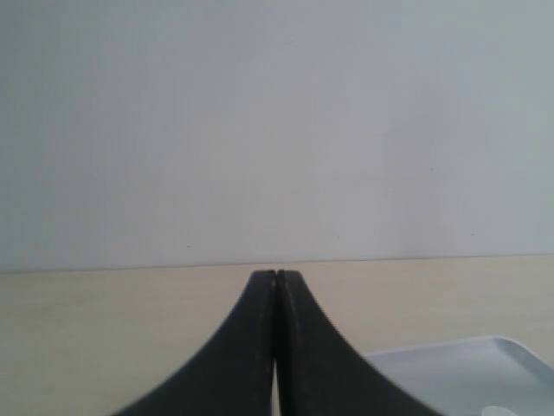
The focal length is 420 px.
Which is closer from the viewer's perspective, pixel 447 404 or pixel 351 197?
pixel 447 404

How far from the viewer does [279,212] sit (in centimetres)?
69.4

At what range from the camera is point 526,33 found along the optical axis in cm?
66.0

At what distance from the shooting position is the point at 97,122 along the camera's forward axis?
608mm

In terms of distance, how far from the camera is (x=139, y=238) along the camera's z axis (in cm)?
67.0

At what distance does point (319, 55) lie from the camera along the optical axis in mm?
627

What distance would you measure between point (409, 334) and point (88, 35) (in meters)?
0.57

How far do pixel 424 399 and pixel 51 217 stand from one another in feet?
1.80

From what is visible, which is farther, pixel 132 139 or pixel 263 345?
pixel 132 139

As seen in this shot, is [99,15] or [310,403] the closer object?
[310,403]

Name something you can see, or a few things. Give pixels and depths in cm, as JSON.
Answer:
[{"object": "white tray", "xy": [450, 373], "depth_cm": 46.8}]

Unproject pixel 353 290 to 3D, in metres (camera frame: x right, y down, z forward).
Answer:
(0.117, 0.152, 0.638)

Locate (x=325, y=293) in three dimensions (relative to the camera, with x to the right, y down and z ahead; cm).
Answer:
(7.5, 15.3, 62.6)

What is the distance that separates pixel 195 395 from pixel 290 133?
60.7 cm

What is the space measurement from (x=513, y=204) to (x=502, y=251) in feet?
0.30

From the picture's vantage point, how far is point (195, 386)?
0.07m

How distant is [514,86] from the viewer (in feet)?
2.25

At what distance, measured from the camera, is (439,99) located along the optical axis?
2.218 ft
